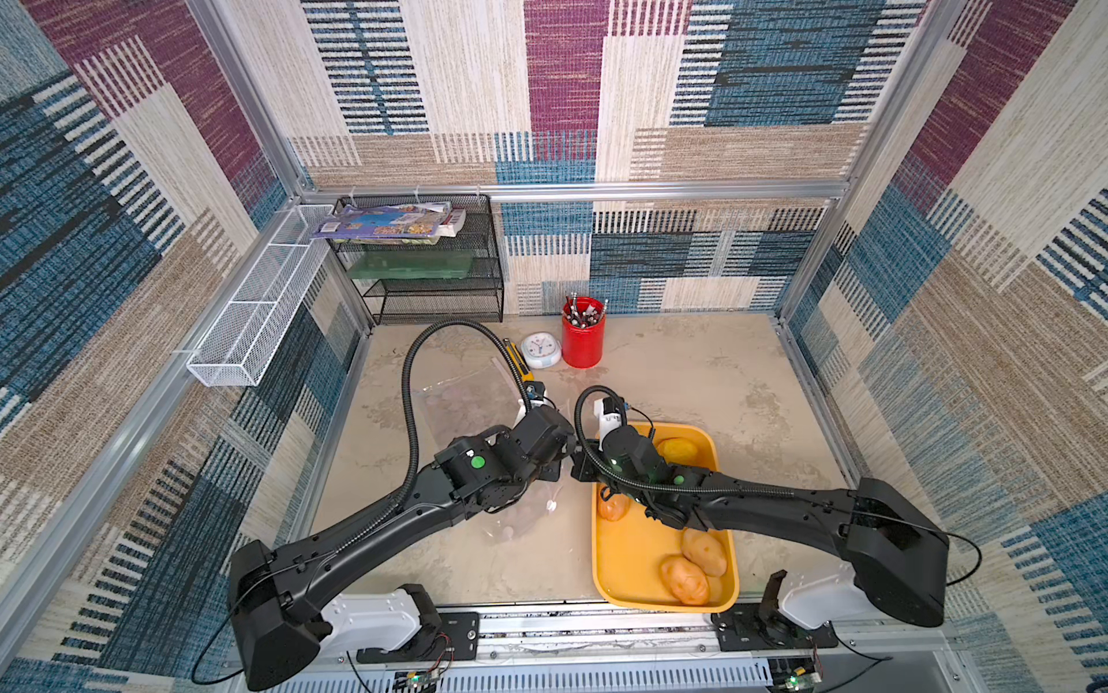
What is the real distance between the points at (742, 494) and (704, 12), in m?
0.758
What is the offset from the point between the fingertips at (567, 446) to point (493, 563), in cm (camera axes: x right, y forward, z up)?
-14.1, 0.7, -22.3
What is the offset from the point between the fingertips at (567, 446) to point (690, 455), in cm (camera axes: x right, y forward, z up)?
25.7, 9.1, -3.7
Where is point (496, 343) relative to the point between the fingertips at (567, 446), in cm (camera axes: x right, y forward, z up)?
-10.4, -19.9, 18.5
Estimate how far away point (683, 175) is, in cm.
95.7
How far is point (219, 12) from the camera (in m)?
0.708
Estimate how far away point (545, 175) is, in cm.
94.6
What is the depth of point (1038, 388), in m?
0.606
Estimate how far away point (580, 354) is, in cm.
111.3
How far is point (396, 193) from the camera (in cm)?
93.6
